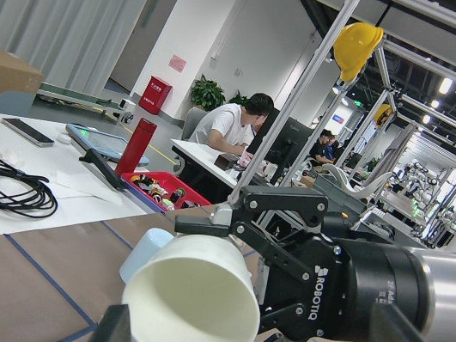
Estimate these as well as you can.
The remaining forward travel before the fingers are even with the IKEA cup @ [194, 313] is 7.2 centimeters.
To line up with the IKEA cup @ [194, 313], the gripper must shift left.
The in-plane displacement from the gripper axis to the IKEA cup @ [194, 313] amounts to 3.1 centimeters left and 3.7 centimeters down.
